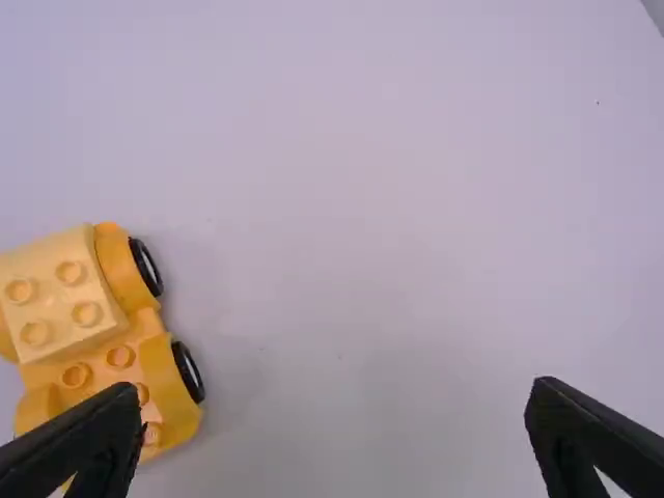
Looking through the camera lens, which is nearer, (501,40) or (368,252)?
(368,252)

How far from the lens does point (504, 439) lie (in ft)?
0.636

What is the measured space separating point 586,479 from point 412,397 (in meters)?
0.116

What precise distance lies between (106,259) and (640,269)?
0.916 ft

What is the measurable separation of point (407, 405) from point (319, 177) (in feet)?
0.398

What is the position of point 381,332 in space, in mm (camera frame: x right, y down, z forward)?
(23, 38, 198)

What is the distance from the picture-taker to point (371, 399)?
0.189 meters

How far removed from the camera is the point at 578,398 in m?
0.078

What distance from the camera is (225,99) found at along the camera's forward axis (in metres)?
0.218

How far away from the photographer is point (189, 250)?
0.193 m

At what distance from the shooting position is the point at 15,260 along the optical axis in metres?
0.146

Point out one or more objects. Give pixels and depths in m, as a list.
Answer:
- pale yellow block [62,296]: 0.143 m

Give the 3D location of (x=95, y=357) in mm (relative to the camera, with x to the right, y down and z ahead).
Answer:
(-91, 40, 154)

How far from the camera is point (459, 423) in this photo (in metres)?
0.192

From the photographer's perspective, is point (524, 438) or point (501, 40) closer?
point (524, 438)

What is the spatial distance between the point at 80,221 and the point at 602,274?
0.275 metres

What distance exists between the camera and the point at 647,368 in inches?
8.58

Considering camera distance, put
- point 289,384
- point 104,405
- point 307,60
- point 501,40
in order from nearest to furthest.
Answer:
point 104,405
point 289,384
point 307,60
point 501,40
